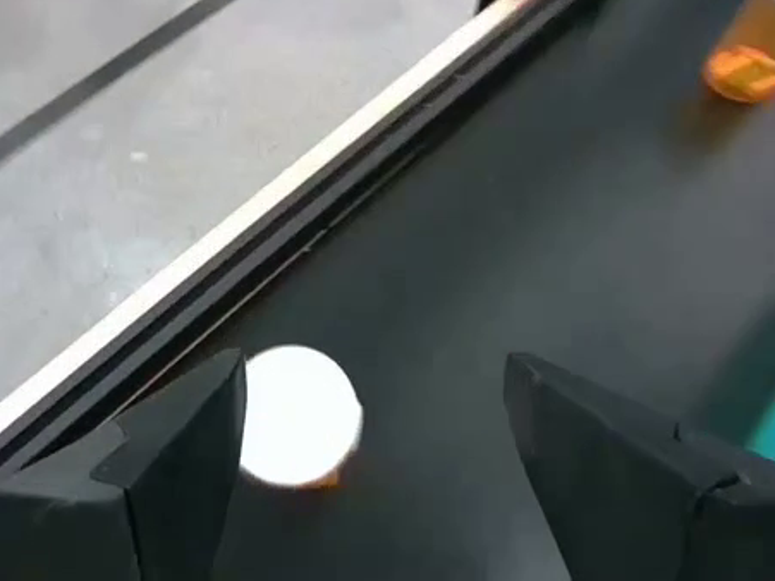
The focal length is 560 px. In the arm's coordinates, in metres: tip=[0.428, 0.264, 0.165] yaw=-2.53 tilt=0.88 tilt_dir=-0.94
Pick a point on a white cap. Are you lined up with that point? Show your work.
White cap: pixel (298, 418)
Where the gripper would land if lowered straight down: (362, 496)
Error right in the image ~ -0.023 m
Error up in the image ~ 0.015 m
Image right, in the arm's axes = (cos(yaw), sin(yaw)) = (cos(-2.53), sin(-2.53)) = (-0.819, -0.574)
Image up, in the arm's axes = (-sin(yaw), cos(yaw)) = (0.574, -0.819)
Move = error right * image right + error up * image up = -0.023 * (-0.819, -0.574) + 0.015 * (0.574, -0.819) = (0.027, 0.001) m
Goal = tip + move = (0.428, 0.264) + (0.027, 0.001) = (0.455, 0.265) m
Length of the move = sqrt(0.027**2 + 0.001**2) = 0.027 m
Lined up (within 0.02 m)? 0.027 >= 0.02, so no
